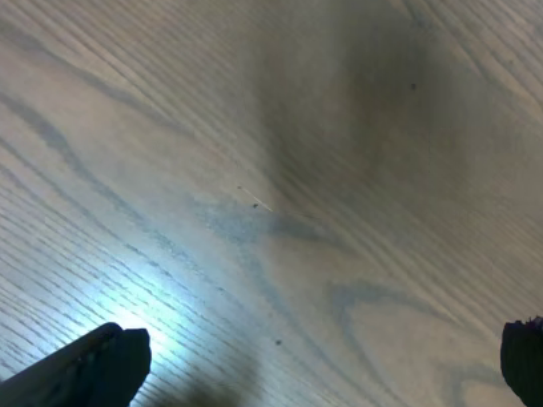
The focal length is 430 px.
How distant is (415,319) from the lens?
1.038ft

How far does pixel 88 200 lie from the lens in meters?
0.307

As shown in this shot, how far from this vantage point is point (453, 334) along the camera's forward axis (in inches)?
12.50

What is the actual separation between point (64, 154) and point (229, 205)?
0.114 m

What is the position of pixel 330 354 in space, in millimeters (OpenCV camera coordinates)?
(43, 109, 311)

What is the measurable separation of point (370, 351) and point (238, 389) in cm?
9.7

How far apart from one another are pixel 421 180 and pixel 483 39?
133mm

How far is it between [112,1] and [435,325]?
333mm

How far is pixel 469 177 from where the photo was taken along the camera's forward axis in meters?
0.327

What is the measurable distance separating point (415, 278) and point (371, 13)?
0.688 ft

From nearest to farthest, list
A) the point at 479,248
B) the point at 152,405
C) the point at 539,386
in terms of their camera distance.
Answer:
the point at 539,386 → the point at 152,405 → the point at 479,248

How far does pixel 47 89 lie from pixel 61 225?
0.093 metres

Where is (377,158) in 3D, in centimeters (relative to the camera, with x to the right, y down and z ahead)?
(8.1, -3.4, 32.2)

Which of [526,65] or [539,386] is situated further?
[526,65]

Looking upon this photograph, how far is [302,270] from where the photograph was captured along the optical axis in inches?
12.34

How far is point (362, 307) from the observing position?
0.315 m

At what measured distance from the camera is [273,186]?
0.316m

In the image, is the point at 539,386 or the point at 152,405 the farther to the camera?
the point at 152,405

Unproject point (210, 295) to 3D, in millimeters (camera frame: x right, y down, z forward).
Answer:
(-41, 64, 309)

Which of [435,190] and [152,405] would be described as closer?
[152,405]

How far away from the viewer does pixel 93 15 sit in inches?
12.42

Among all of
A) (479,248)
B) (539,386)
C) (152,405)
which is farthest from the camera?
(479,248)

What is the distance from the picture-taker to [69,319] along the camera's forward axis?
303 mm
